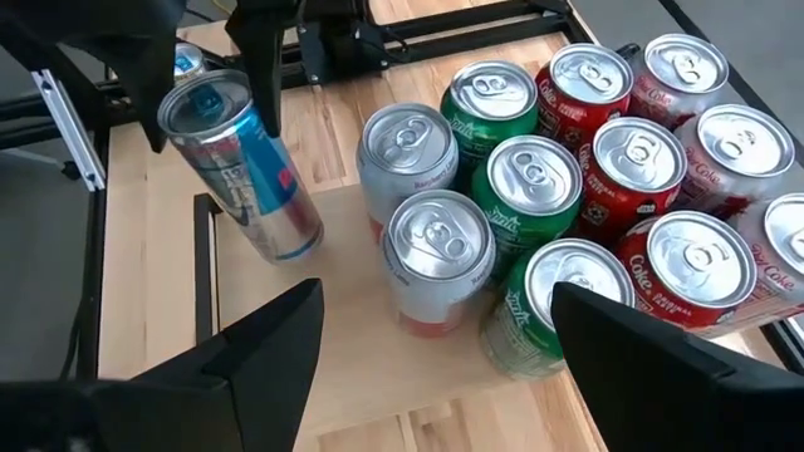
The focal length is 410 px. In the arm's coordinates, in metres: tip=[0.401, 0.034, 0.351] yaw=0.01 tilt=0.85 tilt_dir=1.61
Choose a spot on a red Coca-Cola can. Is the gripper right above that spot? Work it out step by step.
Red Coca-Cola can: pixel (682, 252)
Where the gripper would land: (435, 388)
Gap right in the picture ≈ 0.128 m
Gap up in the picture ≈ 0.051 m
Picture right, in the arm's axes = (cos(yaw), sin(yaw)) = (cos(0.01), sin(0.01)) = (1.000, 0.010)
Picture up, in the arm's axes = (-sin(yaw), cos(yaw)) = (-0.010, 1.000)
Move = gap right × picture right + gap up × picture up = 0.128 × (1.000, 0.010) + 0.051 × (-0.010, 1.000) = (0.127, 0.052) m
New position = tip + move = (0.401, 0.034) + (0.127, 0.052) = (0.528, 0.086) m
Distance to move = √(0.127² + 0.052²) = 0.137 m
Lined up (within 0.02 m)? 0.137 ≥ 0.02, so no
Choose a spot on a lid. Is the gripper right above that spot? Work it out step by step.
Lid: pixel (534, 170)
Where the gripper would land: (435, 388)
Gap right in the picture ≈ 0.058 m
Gap up in the picture ≈ 0.102 m
Picture right, in the arm's axes = (cos(yaw), sin(yaw)) = (cos(0.01), sin(0.01)) = (1.000, 0.010)
Picture up, in the arm's axes = (-sin(yaw), cos(yaw)) = (-0.010, 1.000)
Move = gap right × picture right + gap up × picture up = 0.058 × (1.000, 0.010) + 0.102 × (-0.010, 1.000) = (0.057, 0.103) m
New position = tip + move = (0.401, 0.034) + (0.057, 0.103) = (0.458, 0.137) m
Distance to move = √(0.057² + 0.103²) = 0.118 m
Lined up (within 0.02 m)? 0.118 ≥ 0.02, so no
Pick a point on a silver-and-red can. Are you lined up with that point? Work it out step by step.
Silver-and-red can: pixel (680, 67)
Where the gripper would land: (435, 388)
Gap right in the picture ≈ 0.166 m
Gap up in the picture ≈ 0.183 m
Picture right, in the arm's axes = (cos(yaw), sin(yaw)) = (cos(0.01), sin(0.01)) = (1.000, 0.010)
Picture up, in the arm's axes = (-sin(yaw), cos(yaw)) = (-0.010, 1.000)
Move = gap right × picture right + gap up × picture up = 0.166 × (1.000, 0.010) + 0.183 × (-0.010, 1.000) = (0.164, 0.185) m
New position = tip + move = (0.401, 0.034) + (0.164, 0.185) = (0.565, 0.219) m
Distance to move = √(0.164² + 0.185²) = 0.247 m
Lined up (within 0.02 m)? 0.247 ≥ 0.02, so no
